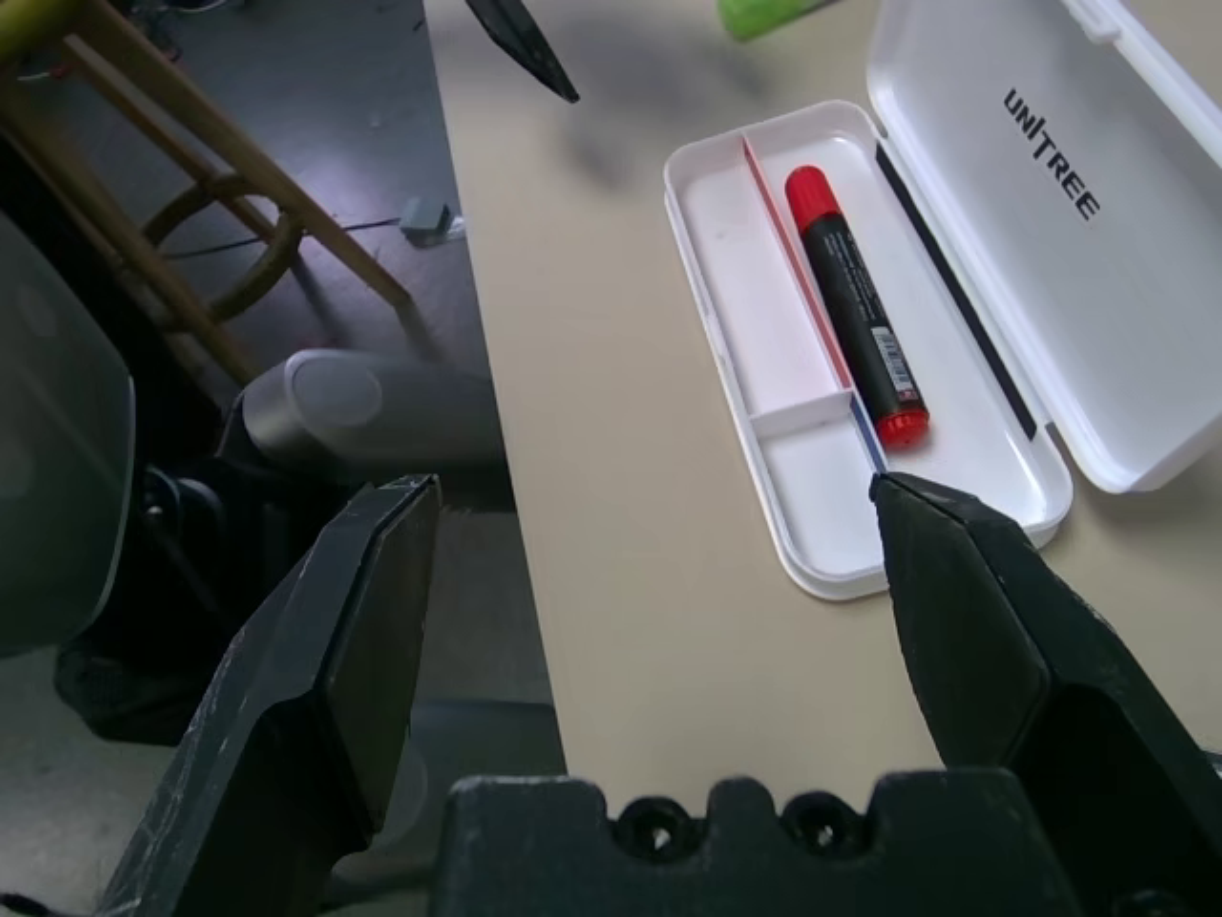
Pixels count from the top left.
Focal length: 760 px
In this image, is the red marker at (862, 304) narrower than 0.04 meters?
yes

